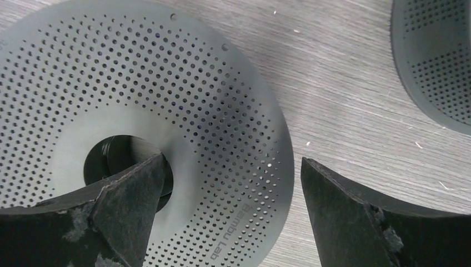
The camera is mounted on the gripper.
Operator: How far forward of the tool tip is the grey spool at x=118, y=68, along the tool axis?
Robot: 0.025 m.
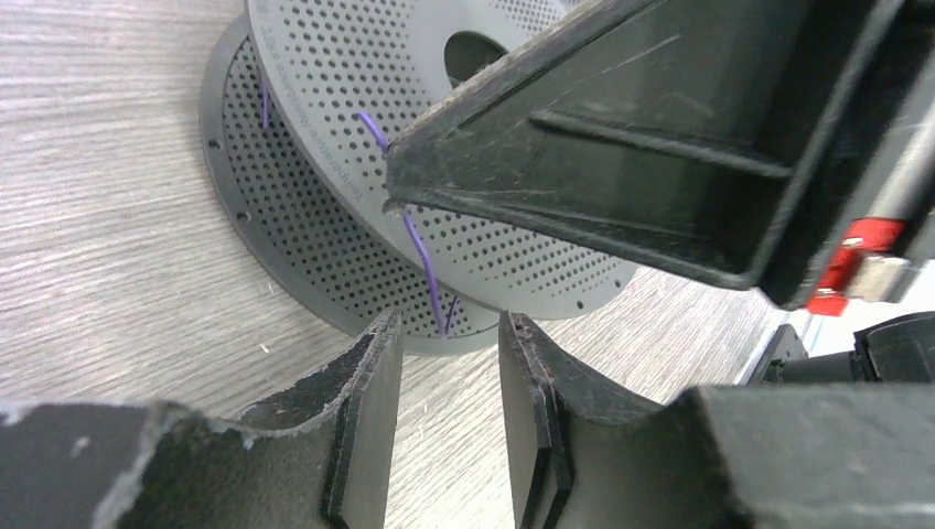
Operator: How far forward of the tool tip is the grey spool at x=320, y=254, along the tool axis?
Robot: 0.043 m.
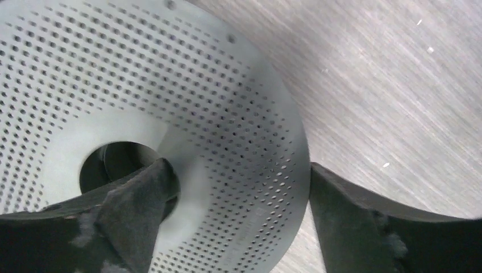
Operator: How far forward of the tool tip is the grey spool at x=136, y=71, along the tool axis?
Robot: 0.016 m.
